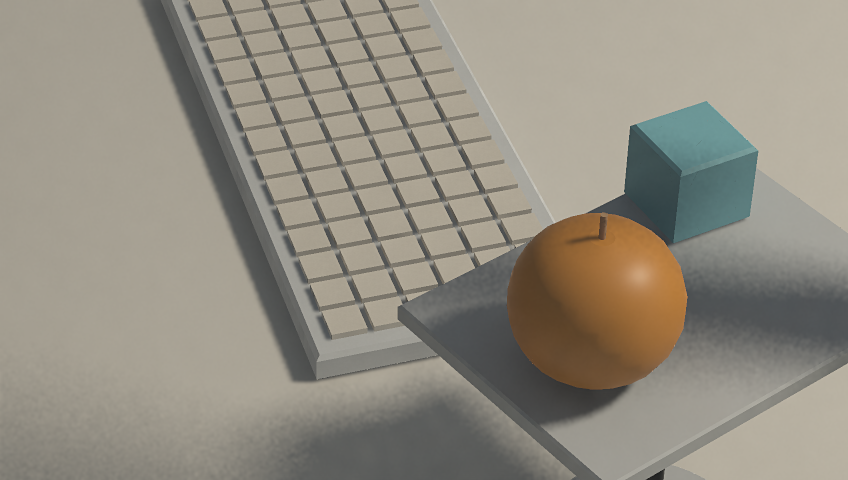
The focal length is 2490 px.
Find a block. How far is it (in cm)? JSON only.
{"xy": [690, 171], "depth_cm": 92.0}
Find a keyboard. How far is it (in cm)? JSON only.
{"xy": [357, 160], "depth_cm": 115.9}
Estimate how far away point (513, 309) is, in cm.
86.0
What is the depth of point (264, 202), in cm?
113.8
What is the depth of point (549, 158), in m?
1.19
